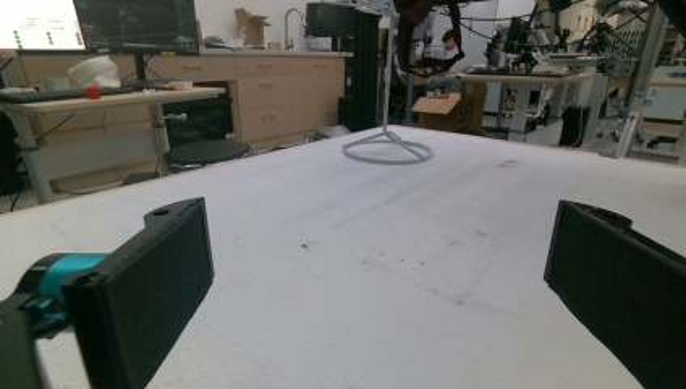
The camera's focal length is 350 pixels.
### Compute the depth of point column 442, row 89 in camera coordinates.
361.1 centimeters

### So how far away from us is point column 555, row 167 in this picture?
47.4 centimeters

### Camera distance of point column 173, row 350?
17.5 centimeters

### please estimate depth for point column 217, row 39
286.9 centimeters

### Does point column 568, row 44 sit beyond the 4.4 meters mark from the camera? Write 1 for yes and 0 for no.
0

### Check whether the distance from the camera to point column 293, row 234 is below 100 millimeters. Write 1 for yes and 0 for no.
0

